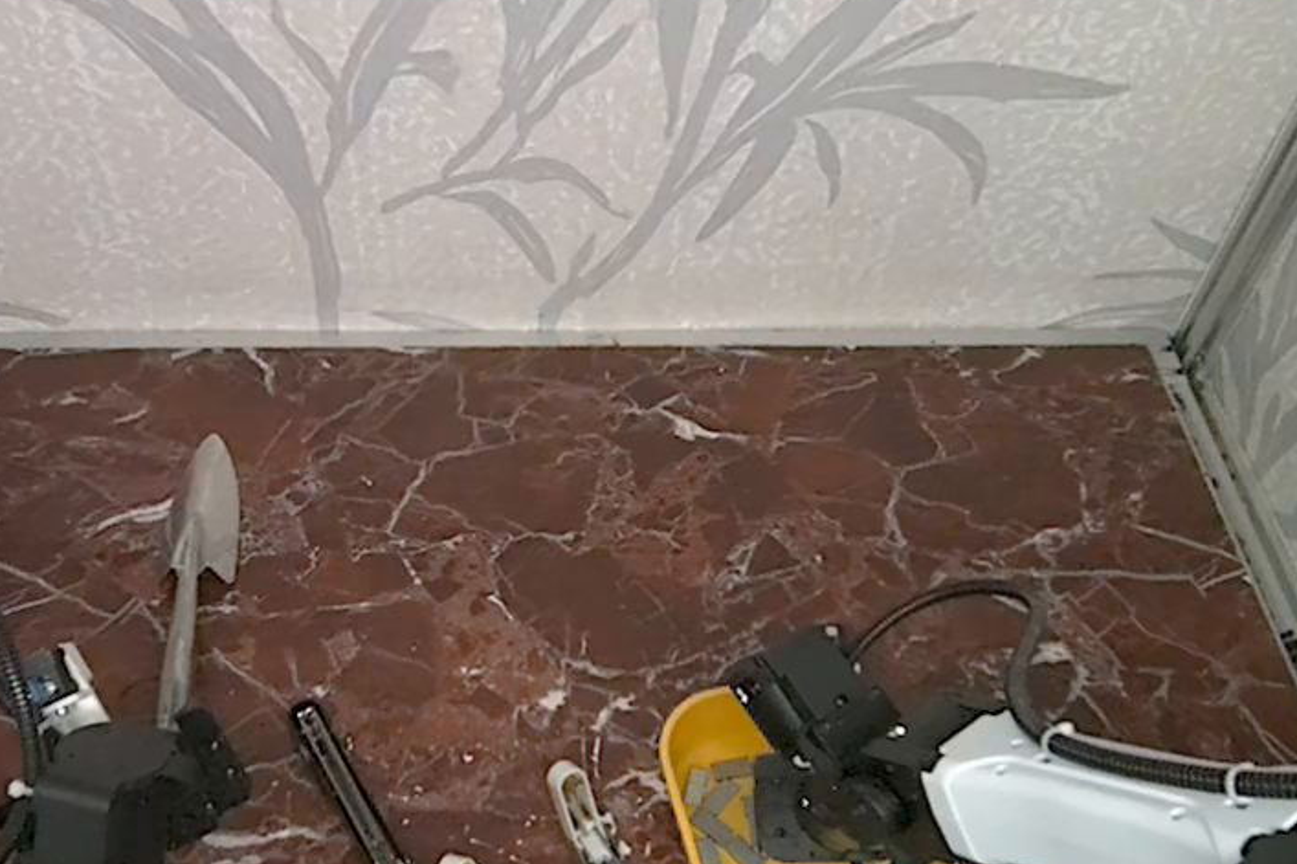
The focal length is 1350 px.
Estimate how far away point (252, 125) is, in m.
1.100
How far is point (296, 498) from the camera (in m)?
1.124
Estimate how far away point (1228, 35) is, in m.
1.051
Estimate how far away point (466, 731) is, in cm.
99.4
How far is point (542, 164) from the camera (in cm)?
113.9
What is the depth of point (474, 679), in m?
1.016
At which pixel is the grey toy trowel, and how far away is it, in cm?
(210, 534), 107.4 cm
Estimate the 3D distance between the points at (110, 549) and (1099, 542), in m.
0.805
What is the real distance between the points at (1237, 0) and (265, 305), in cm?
83.3
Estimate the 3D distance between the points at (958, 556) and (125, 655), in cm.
66.6
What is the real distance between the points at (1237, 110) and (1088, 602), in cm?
42.1
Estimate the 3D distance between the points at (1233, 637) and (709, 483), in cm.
42.0
